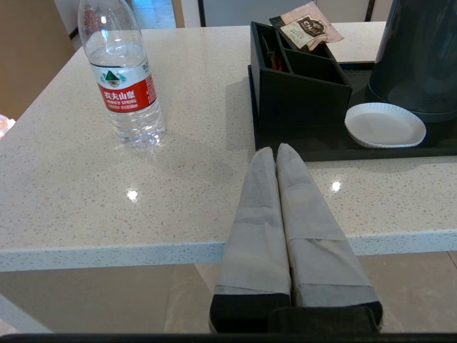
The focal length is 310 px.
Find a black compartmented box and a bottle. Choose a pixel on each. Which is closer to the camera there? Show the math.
Black compartmented box: at (302, 99), depth ≈ 39.4 cm
Bottle: at (109, 30), depth ≈ 30.8 cm
Comparison: 30.8 < 39.4
Closer to the camera: bottle
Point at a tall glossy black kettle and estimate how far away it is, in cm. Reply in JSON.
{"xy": [443, 34], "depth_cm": 36.3}
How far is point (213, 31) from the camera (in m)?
0.720
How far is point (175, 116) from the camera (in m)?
0.464
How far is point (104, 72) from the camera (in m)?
0.328
